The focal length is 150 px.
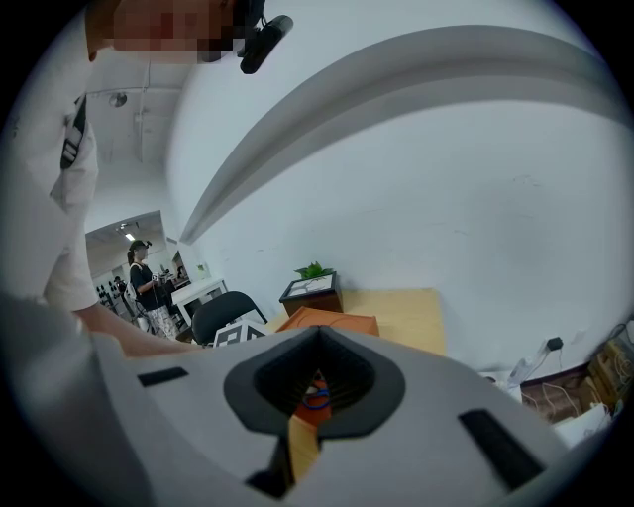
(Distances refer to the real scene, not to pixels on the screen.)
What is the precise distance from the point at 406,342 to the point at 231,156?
100.3 cm

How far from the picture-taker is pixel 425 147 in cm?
33.5

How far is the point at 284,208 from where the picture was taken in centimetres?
71.2

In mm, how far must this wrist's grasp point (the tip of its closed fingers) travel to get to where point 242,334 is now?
119

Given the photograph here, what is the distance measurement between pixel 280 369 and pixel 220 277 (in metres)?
2.014

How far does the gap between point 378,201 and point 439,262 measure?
29.2cm

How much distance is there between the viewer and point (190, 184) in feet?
3.328

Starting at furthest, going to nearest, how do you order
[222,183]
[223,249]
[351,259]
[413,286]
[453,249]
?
1. [223,249]
2. [222,183]
3. [351,259]
4. [413,286]
5. [453,249]

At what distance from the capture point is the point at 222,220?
1.148 meters

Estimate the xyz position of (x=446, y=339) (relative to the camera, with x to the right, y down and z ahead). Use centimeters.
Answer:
(53.4, 35.9, 46.1)

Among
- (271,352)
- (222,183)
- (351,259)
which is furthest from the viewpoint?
(222,183)

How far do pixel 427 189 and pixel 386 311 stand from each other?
0.406 metres

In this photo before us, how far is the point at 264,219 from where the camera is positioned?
82.6 cm

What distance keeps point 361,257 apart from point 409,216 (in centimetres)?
23.6

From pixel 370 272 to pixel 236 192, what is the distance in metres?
0.978

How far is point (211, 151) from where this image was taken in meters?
0.671

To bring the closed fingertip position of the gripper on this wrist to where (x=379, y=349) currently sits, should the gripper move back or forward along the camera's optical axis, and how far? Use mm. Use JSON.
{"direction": "back", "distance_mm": 36}

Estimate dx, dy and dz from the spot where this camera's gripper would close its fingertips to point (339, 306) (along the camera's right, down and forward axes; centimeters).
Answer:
(7.7, 12.7, 38.4)

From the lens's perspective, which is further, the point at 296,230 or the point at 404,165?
the point at 296,230

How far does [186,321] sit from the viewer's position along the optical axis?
1.298m

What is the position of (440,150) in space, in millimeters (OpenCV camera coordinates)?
(358, -306, 315)

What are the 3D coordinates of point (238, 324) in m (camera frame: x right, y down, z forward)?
(-0.110, 0.097, 0.179)

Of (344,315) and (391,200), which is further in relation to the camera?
(391,200)

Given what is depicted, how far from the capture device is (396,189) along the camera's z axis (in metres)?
0.429

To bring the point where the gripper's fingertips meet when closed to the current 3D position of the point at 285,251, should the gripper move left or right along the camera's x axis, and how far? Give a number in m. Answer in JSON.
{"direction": "left", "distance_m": 0.173}

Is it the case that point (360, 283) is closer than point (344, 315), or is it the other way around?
point (344, 315)

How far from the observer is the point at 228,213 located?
1050 millimetres
